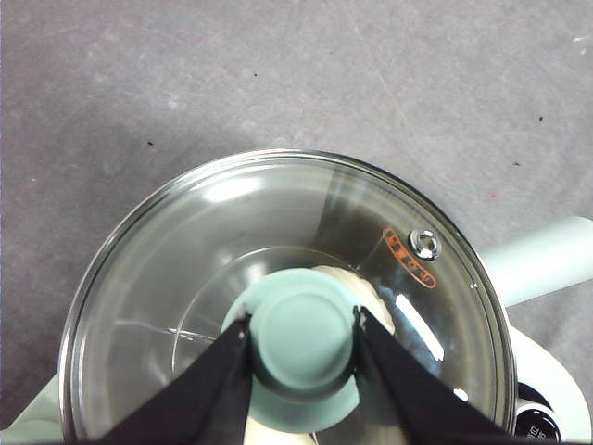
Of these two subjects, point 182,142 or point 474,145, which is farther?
point 474,145

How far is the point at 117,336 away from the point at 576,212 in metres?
0.345

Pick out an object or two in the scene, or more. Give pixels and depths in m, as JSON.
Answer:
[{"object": "green lid knob", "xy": [301, 328], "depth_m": 0.107}]

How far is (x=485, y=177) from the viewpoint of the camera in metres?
0.342

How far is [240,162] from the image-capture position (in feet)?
0.554

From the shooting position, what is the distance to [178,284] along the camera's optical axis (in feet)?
0.558

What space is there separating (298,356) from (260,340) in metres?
0.010

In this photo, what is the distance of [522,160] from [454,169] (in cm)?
5.9

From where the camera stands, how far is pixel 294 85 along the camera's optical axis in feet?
1.164

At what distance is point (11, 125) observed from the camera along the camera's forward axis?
32.2 centimetres

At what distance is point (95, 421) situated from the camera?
14.1cm

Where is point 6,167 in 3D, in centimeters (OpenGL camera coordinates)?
(-22.0, 4.1, -31.2)

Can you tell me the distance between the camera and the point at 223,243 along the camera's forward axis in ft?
0.573

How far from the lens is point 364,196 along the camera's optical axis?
0.565ft

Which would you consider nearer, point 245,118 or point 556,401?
point 556,401

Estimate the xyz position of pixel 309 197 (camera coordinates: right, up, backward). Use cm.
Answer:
(0.3, 1.1, -17.6)

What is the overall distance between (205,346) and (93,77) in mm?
269

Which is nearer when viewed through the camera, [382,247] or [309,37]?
[382,247]
